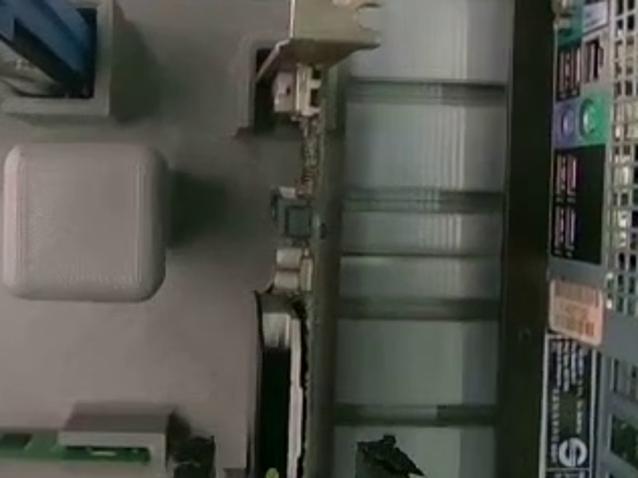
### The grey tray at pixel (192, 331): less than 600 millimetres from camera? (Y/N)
Y

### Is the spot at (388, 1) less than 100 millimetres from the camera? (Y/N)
N

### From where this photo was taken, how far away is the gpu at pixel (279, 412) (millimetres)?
roughly 213 millimetres

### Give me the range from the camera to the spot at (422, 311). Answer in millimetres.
roughly 300 millimetres

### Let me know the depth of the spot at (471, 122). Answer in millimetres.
roughly 298 millimetres

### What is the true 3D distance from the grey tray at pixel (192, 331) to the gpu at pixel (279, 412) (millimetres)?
roughly 80 millimetres

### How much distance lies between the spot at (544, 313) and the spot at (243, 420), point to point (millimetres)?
roughly 113 millimetres

